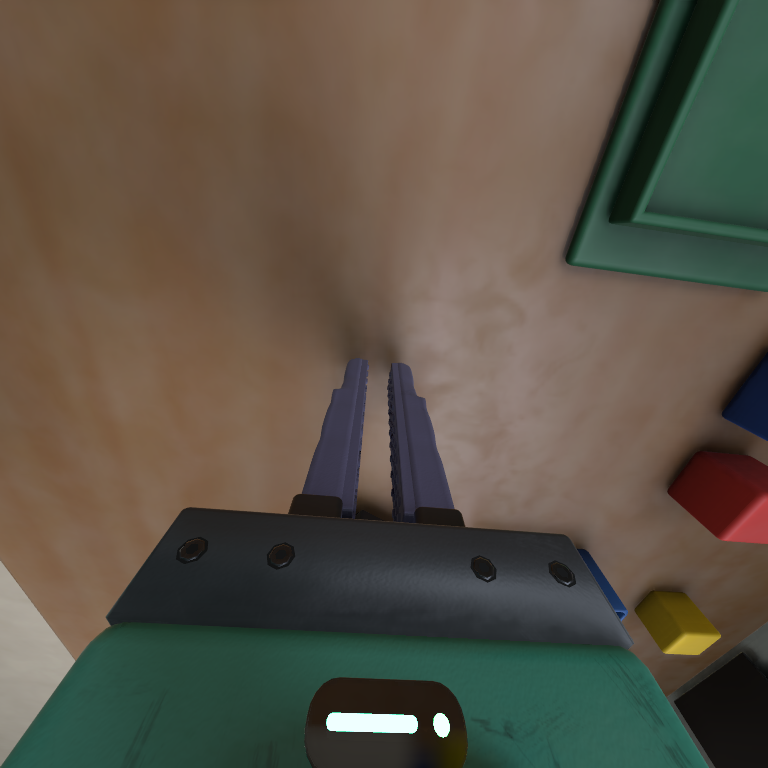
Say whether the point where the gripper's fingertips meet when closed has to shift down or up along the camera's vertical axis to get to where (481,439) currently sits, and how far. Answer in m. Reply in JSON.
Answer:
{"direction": "down", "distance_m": 0.045}

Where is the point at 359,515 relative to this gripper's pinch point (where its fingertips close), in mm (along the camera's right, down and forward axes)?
(-15, 103, 50)

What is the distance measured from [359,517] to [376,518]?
0.01 m

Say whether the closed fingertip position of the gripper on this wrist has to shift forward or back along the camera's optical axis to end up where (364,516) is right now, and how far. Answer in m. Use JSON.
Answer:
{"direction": "forward", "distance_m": 0.049}

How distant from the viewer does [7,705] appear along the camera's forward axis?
2.44m

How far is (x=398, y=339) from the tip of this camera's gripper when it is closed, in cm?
2.5

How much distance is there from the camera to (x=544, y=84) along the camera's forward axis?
124 millimetres

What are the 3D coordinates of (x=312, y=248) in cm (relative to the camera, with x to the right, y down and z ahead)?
(-3.7, -7.0, 15.1)

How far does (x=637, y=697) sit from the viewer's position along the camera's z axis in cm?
4.0

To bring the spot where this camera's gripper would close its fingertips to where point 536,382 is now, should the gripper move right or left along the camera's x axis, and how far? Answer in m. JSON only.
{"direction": "right", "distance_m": 0.101}

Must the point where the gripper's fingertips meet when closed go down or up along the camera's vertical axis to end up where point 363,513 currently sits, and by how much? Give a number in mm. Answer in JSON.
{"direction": "down", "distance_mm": 102}

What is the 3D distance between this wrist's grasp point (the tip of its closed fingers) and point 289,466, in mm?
106

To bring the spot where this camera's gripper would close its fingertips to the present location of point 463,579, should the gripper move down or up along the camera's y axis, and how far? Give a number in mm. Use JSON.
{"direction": "down", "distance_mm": 40}

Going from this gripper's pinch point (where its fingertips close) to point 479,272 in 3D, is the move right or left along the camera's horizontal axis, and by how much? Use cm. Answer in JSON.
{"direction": "right", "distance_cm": 5.4}

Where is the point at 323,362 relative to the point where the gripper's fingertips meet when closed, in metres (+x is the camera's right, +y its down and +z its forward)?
(-0.034, -0.008, 0.012)

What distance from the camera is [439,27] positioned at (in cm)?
11.6

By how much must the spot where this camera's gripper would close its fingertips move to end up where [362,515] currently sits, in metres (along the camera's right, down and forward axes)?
(-0.013, 0.103, 0.049)

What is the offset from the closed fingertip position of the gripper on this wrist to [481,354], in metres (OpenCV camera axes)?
(0.063, -0.012, 0.011)
